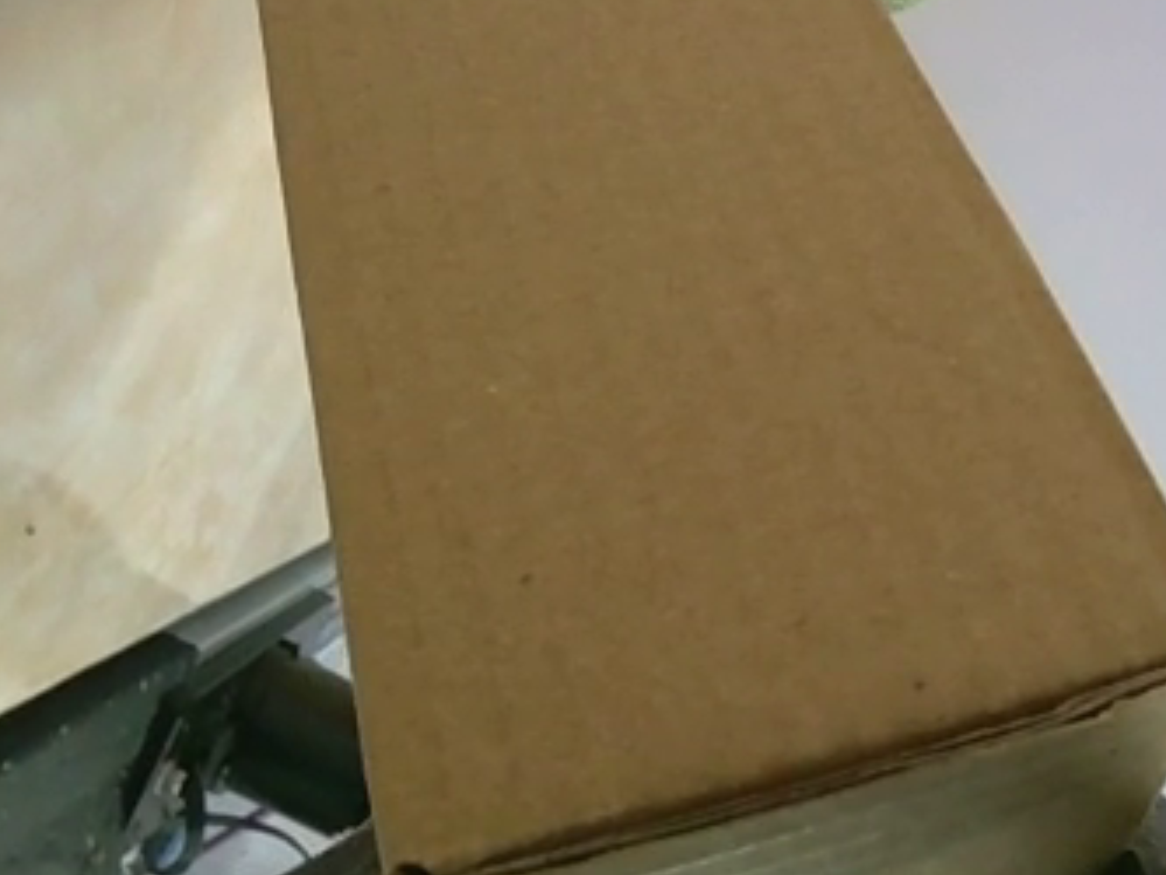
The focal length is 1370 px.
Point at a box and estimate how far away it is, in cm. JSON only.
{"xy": [775, 586], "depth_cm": 8.6}
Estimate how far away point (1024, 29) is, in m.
0.811
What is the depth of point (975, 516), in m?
0.088
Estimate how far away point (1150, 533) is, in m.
0.088
